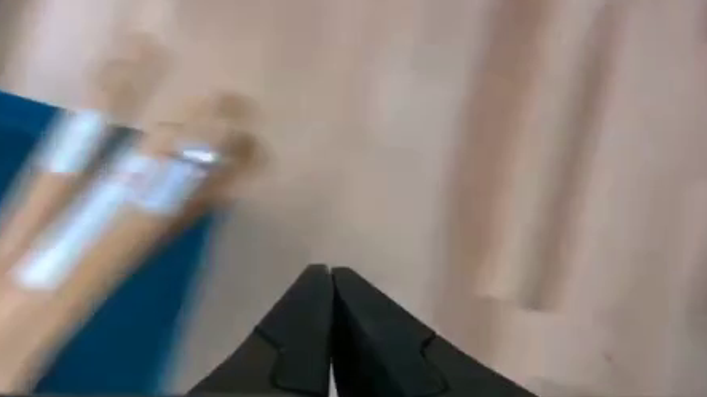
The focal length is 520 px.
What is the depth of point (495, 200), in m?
0.33
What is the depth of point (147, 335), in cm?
31.4
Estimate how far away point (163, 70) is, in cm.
33.4
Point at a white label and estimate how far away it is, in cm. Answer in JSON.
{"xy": [78, 228], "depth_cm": 25.4}
